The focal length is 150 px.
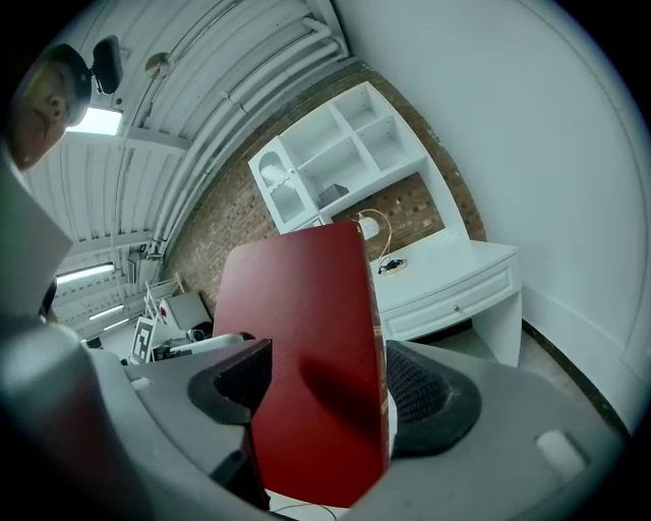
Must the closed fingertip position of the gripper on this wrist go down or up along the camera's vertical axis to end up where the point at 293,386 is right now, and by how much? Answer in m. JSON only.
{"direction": "down", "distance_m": 0.043}

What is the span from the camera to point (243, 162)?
4.555 feet

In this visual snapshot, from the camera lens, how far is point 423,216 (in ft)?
3.147

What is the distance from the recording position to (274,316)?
0.431 feet

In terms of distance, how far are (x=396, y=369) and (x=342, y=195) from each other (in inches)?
36.38

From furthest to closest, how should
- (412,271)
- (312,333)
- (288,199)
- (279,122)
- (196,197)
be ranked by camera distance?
(196,197)
(279,122)
(288,199)
(412,271)
(312,333)

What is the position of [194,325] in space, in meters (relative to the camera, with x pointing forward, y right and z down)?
(1.827, -1.948, 0.928)

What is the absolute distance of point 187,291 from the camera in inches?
93.67

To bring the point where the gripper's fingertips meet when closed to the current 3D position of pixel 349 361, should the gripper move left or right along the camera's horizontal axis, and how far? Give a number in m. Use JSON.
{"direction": "right", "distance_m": 0.025}

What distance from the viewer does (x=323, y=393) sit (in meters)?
0.094

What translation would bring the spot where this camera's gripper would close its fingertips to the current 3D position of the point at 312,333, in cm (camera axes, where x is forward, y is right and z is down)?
(1.0, -0.2, 0.2)

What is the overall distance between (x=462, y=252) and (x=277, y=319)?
2.653ft

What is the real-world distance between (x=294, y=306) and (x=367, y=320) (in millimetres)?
62

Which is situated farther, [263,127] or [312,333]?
[263,127]

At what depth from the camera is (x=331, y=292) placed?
12.7 centimetres

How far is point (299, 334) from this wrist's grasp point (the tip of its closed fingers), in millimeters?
19

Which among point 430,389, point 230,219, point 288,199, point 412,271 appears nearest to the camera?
point 430,389

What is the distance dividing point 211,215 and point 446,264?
2392 millimetres

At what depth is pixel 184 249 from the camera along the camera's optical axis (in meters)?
2.133

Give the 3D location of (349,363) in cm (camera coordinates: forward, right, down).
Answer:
(9.8, 1.8, 7.2)

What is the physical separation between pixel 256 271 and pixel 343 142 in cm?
98.6

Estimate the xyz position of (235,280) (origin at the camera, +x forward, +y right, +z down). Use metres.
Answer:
(0.165, -0.103, 0.020)

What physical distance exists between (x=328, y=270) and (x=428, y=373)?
10.6 centimetres

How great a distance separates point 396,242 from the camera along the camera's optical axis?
3.495 feet

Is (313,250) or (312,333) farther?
(313,250)

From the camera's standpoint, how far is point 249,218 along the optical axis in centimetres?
148.8

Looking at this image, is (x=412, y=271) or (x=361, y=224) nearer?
(x=412, y=271)
